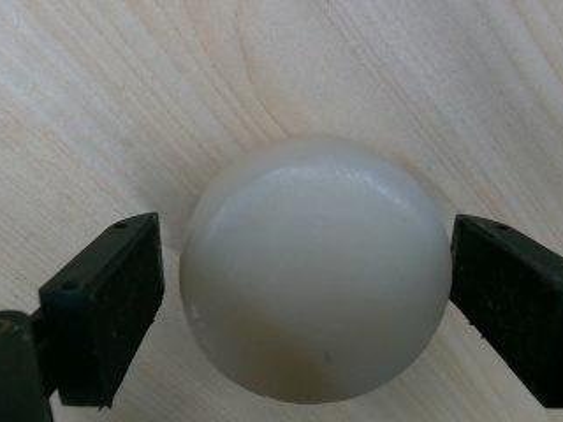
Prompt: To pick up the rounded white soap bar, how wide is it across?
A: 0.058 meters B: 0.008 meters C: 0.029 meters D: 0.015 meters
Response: A: 0.058 meters

